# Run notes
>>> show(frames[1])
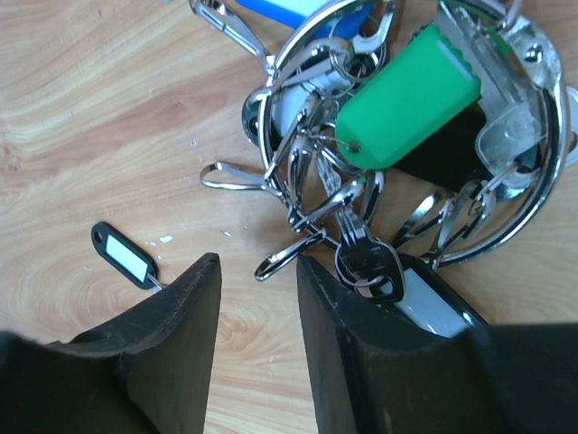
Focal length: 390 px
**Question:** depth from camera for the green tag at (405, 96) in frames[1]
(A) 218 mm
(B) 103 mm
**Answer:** (B)

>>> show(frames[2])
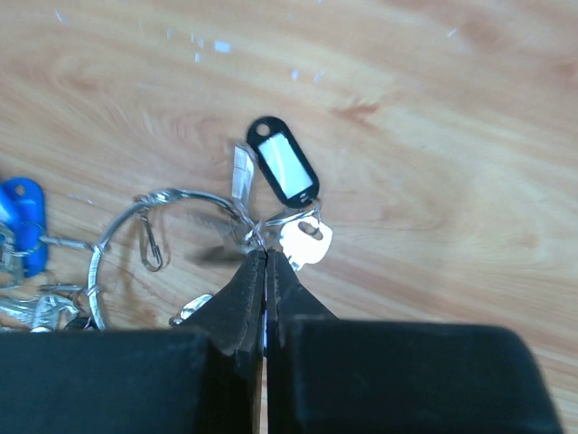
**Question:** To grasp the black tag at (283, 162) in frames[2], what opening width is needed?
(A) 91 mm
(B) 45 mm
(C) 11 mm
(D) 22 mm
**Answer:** (D)

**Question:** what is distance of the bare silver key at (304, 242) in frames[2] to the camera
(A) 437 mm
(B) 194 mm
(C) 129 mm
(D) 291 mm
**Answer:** (B)

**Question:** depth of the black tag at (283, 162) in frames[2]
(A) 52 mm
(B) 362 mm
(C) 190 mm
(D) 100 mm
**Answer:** (C)

